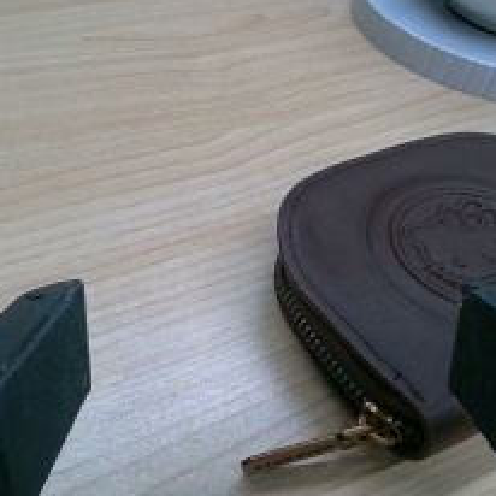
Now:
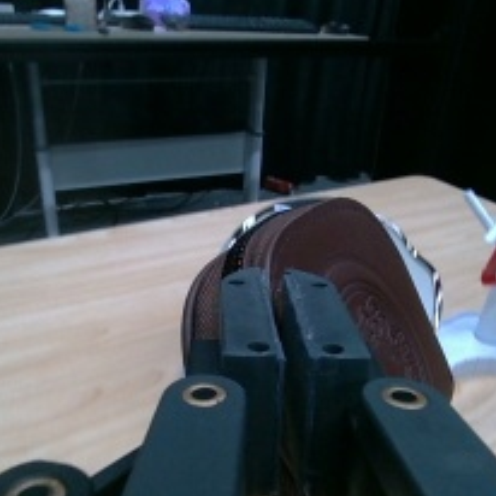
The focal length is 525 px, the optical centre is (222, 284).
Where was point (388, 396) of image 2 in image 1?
on the gripper
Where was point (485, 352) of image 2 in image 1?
out of view
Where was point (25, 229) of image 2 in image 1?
out of view
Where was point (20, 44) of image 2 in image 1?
out of view
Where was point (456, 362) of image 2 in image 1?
out of view
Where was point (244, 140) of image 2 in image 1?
out of view
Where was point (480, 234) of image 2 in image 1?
out of view
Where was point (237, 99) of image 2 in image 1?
out of view
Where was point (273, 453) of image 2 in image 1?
on the gripper
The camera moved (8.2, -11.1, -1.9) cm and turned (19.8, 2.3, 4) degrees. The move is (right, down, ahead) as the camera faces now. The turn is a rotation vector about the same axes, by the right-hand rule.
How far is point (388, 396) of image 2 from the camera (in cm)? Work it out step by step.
In image 1: it moves with the camera, so can't triangulate
Depth: about 7.3 cm
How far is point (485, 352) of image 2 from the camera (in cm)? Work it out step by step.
In image 1: out of view, so can't triangulate
Depth: about 36.8 cm
